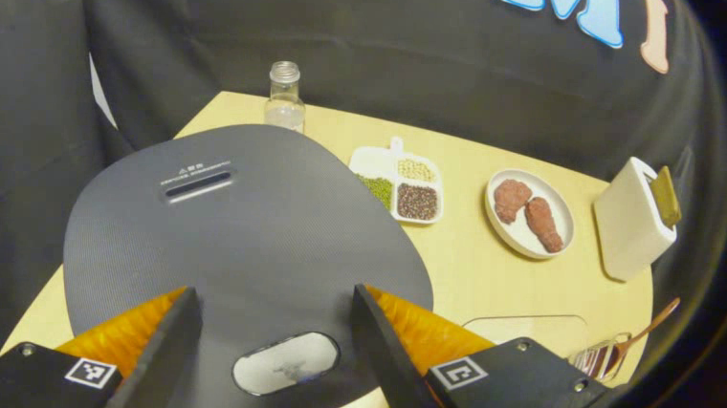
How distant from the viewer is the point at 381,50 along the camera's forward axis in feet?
1.885

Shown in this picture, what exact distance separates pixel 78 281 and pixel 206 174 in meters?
0.132

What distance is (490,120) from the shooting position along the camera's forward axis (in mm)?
699

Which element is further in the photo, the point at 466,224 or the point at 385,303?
the point at 466,224

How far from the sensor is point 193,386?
115 millimetres

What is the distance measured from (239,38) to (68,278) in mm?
657

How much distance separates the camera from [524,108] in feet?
2.165

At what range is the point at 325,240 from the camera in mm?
192

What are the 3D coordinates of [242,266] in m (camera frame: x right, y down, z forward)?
(-0.070, 0.044, 0.169)

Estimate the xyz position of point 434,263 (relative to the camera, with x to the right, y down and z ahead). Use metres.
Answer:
(0.114, 0.104, 0.462)

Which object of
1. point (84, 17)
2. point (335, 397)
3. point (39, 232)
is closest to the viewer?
point (335, 397)

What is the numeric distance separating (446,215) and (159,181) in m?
0.459

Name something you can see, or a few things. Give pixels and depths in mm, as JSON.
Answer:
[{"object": "rice cooker", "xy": [237, 249], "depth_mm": 175}, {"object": "pale button", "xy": [285, 362], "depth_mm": 138}]

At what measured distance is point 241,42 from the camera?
0.561 meters

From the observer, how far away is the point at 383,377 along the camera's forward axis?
0.102 meters

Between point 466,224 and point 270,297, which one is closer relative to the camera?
point 270,297

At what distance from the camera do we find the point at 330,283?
175 mm

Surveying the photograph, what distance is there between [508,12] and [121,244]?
757 millimetres
